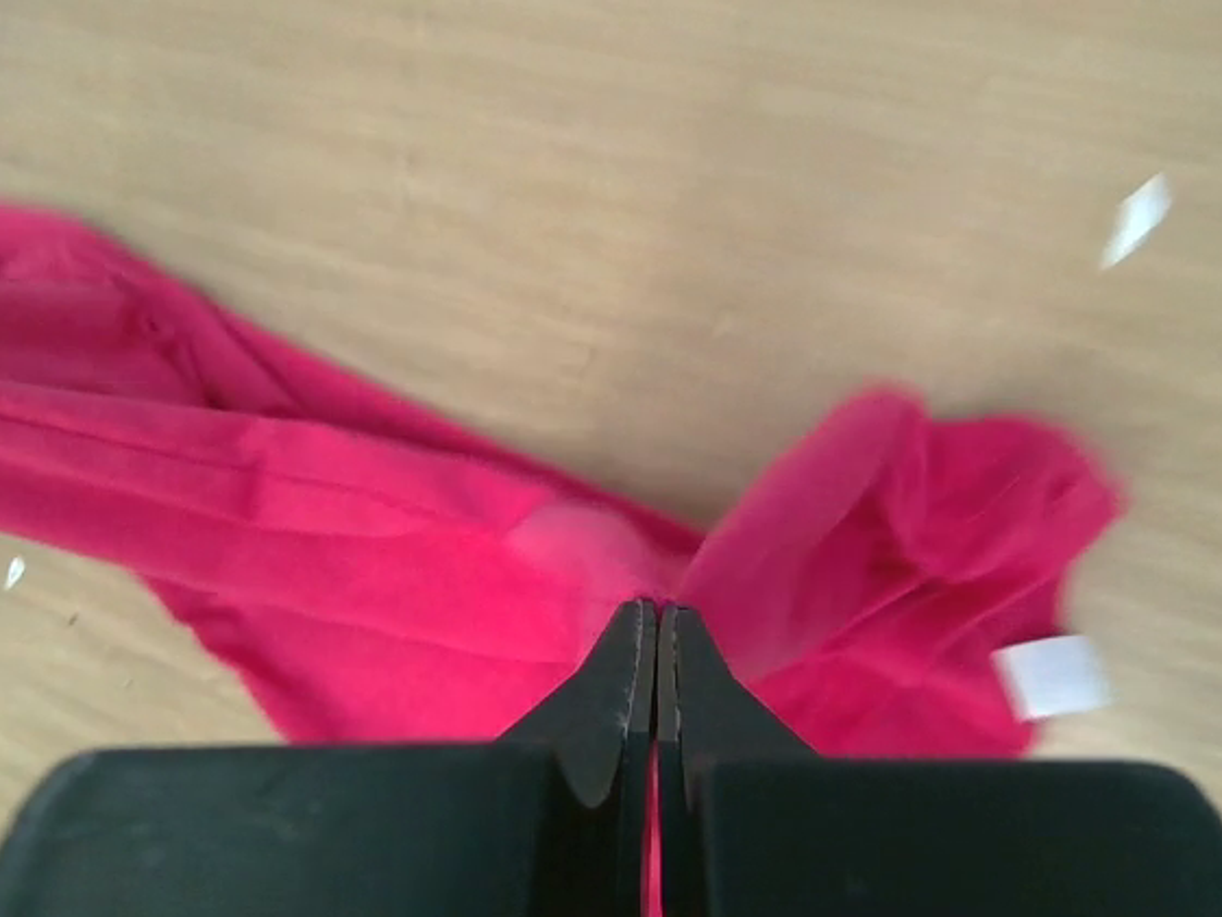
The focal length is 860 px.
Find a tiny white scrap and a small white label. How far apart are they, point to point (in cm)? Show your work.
Tiny white scrap: at (1142, 208), depth ≈ 30.4 cm
Small white label: at (1055, 676), depth ≈ 29.0 cm
Difference across the image ≈ 17.0 cm
Depth difference = 30.4 − 29.0 = 1.4 cm
Distance = √(difference across the image² + depth difference²) = √(17.0² + 1.4²) = 17.1 cm
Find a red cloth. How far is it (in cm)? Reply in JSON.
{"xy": [397, 576], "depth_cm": 36.8}
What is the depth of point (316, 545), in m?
0.38
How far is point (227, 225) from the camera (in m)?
0.41
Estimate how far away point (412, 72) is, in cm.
38.3
